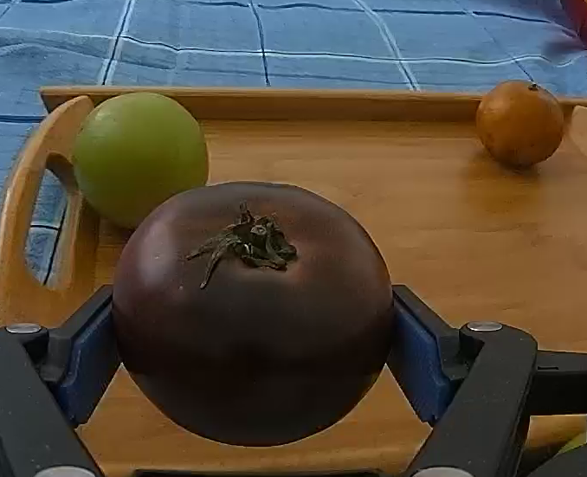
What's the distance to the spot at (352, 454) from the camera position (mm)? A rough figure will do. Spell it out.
One hundred ninety-one millimetres.
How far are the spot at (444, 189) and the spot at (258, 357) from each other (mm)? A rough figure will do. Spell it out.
Two hundred forty-six millimetres.
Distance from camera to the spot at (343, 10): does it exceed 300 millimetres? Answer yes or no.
Yes.
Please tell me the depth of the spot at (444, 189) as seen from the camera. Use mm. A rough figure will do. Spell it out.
Three hundred forty-three millimetres.
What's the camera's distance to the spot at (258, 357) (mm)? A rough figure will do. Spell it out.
One hundred eighteen millimetres.
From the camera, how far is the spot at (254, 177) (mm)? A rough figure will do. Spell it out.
Three hundred thirty-two millimetres.
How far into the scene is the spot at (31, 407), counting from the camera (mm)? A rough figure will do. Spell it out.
Seventy-eight millimetres.
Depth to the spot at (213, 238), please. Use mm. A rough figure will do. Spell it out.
One hundred twenty-seven millimetres.
